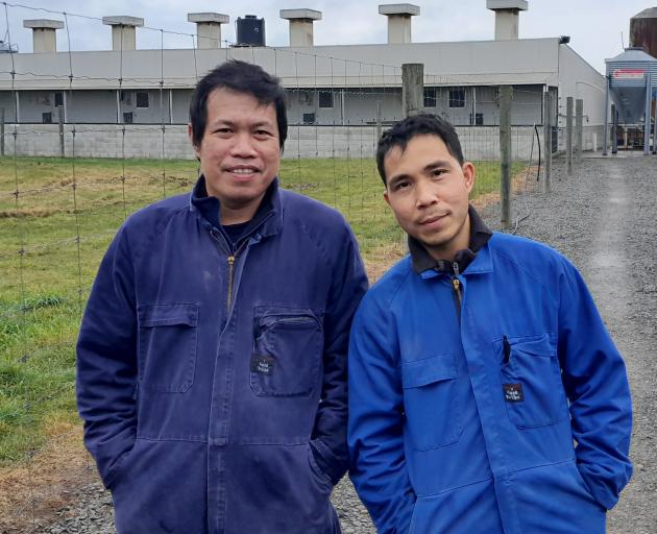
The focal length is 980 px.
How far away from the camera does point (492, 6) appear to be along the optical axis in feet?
137

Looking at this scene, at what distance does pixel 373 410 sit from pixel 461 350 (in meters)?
0.29

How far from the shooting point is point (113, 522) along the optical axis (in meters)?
4.50

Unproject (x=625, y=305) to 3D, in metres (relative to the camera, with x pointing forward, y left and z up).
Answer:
(9.44, -2.86, -0.37)

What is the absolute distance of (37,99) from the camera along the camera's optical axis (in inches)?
1757

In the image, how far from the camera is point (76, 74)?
45.7 m

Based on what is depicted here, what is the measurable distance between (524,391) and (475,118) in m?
36.7

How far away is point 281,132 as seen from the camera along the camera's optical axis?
288 centimetres

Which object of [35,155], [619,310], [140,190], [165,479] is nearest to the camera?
[165,479]

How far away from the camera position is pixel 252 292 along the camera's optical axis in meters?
2.63

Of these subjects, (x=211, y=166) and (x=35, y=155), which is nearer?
(x=211, y=166)

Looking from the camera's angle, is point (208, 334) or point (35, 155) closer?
point (208, 334)

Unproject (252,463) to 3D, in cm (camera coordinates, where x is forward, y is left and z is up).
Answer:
(259, 20, -52)

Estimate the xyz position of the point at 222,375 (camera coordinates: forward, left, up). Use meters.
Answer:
(2.58, 0.28, -0.29)

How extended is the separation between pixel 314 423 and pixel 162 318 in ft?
1.68

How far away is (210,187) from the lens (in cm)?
277

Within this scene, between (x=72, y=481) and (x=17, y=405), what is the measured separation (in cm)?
132

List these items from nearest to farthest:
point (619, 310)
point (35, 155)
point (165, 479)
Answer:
point (165, 479) → point (619, 310) → point (35, 155)

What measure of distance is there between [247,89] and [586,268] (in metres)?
9.43

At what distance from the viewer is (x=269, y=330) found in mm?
2633

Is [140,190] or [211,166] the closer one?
[211,166]

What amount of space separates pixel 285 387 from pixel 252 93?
83 centimetres

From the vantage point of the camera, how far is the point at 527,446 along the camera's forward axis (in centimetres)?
254
